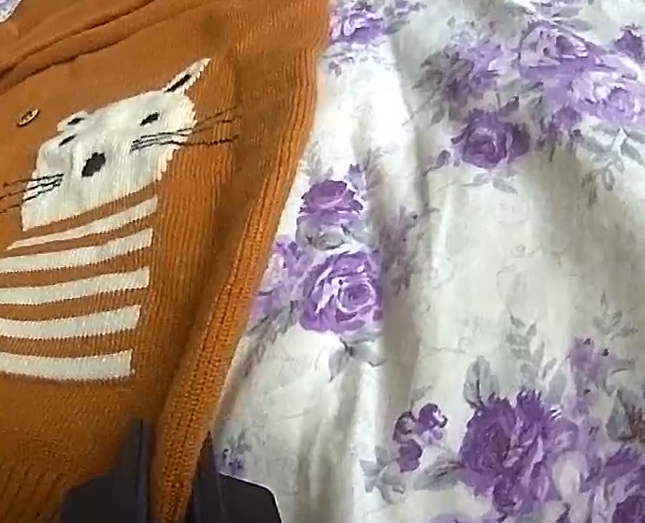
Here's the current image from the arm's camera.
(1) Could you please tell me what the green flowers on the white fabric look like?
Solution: The flowers are purple, not green.
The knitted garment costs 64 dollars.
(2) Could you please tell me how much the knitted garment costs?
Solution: The knitted garment costs 64 dollars.
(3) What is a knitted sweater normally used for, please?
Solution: Wearing to keep warm.
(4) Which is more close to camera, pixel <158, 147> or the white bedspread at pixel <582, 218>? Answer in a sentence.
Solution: Between pixel <158, 147> and the white bedspread at pixel <582, 218>, the one more in the foreground is the white bedspread at pixel <582, 218>.
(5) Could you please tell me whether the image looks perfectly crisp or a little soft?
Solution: A little soft.
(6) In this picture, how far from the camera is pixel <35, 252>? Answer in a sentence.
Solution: From the viewpoint of this photo, pixel <35, 252> is 17 centimetres away.
